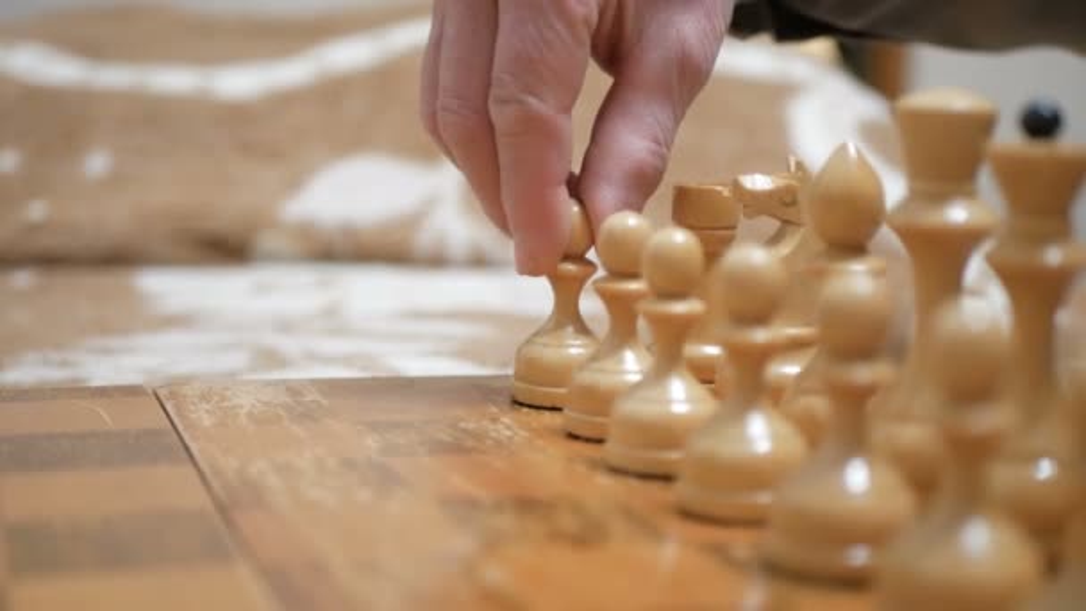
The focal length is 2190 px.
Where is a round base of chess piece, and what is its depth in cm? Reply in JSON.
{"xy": [836, 517], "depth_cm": 34.8}
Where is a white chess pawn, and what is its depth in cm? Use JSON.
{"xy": [843, 460], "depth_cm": 35.7}
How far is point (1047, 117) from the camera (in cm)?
36.6
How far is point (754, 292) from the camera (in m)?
0.38
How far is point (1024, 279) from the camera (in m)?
0.38
